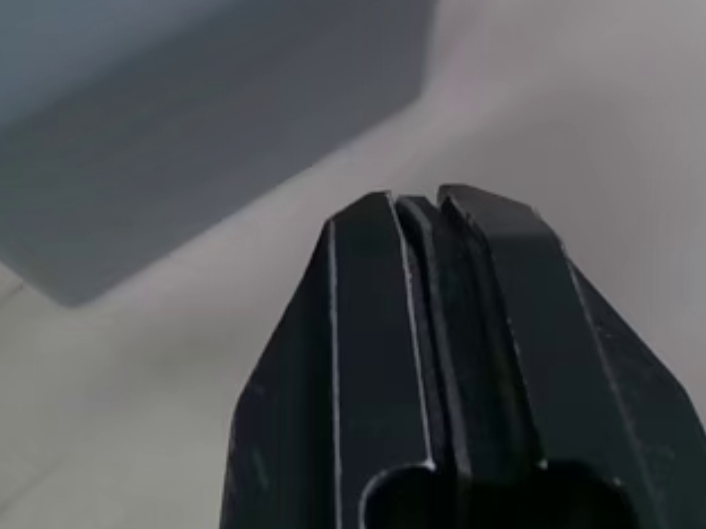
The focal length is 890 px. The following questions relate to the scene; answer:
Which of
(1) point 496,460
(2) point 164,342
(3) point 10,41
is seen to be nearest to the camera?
(1) point 496,460

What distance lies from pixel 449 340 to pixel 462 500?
0.012 metres

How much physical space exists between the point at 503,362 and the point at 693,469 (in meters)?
0.015

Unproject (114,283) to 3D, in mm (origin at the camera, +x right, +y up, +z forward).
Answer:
(-42, -3, 157)

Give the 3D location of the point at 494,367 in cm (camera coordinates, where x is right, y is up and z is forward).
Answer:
(1.0, -0.7, 6.7)

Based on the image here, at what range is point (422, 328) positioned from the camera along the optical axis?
0.070m

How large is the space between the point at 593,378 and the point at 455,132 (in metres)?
0.104

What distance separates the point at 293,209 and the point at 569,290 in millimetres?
95

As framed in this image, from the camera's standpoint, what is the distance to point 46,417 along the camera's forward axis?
15.3cm

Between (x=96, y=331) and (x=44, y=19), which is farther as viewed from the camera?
(x=96, y=331)

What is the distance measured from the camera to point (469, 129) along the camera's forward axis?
0.537 ft

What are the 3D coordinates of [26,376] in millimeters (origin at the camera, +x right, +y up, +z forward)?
(-57, -19, 155)

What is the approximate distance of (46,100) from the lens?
0.340 feet

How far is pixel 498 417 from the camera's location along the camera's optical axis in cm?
6.4

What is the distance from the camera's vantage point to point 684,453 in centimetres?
6.3

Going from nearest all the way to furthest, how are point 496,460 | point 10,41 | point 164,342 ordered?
1. point 496,460
2. point 10,41
3. point 164,342

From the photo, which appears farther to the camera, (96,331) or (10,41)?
(96,331)

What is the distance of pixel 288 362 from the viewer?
2.78 inches

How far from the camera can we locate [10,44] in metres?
0.104

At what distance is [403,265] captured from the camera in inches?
2.97

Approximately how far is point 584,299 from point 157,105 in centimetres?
6.8
